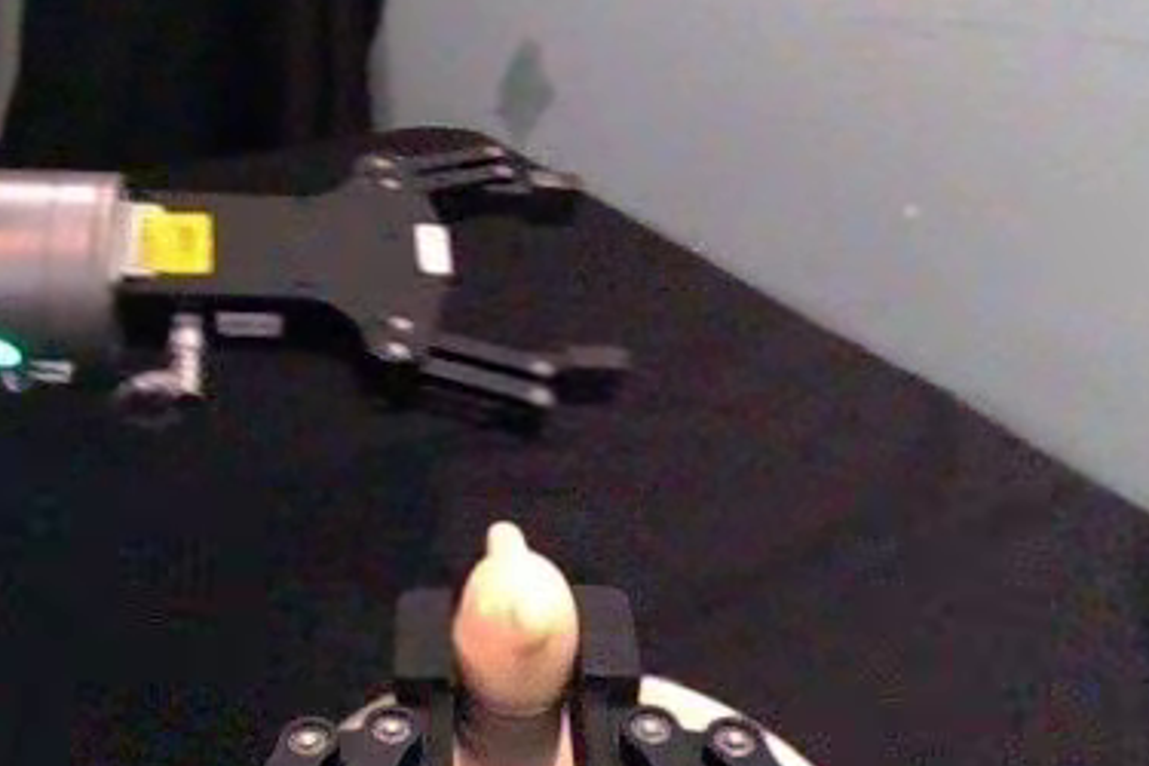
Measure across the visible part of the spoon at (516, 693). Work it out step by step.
Actual size: about 1.2 cm
Edges: (464, 693), (562, 693)
Size in pixels = 562 - 464 = 98 px
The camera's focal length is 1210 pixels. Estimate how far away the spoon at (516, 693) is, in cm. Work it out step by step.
Distance from the camera = focal length * actual size / size in pixels = 1210 * 1.2 / 98 = 14.8 cm
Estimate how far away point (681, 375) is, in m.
0.57
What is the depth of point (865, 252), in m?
0.59
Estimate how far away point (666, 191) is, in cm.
71.7
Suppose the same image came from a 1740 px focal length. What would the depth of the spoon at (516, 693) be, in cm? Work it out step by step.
Distance from the camera = focal length * actual size / size in pixels = 1740 * 1.2 / 98 = 21.3 cm
